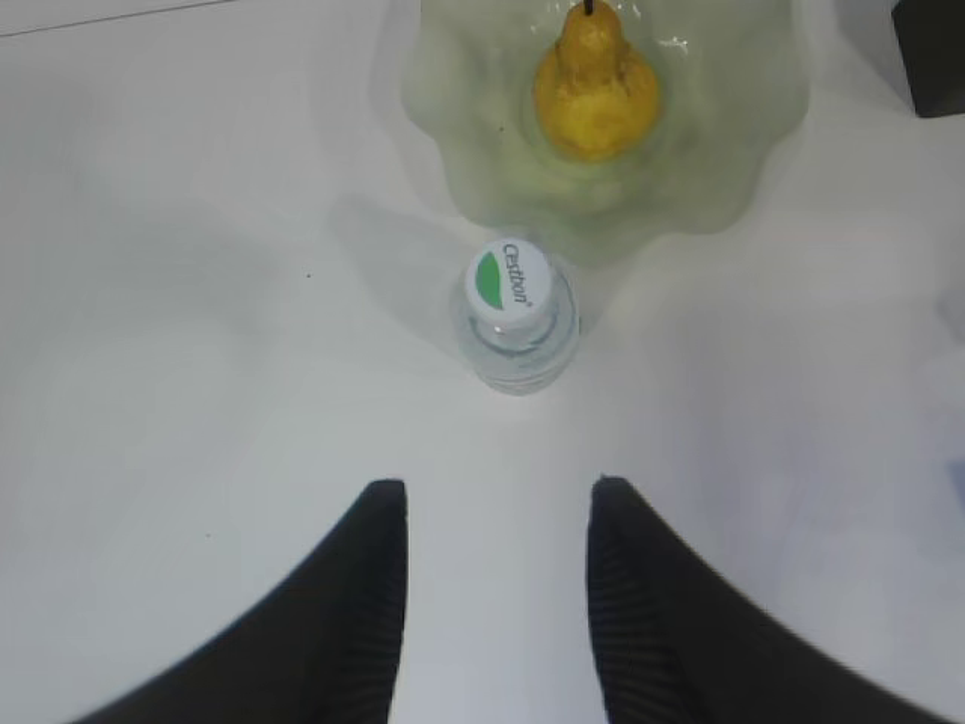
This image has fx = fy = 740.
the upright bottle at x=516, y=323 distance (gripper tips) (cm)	15
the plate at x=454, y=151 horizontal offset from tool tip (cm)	left: 2
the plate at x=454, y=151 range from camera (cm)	43
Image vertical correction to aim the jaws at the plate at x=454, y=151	up
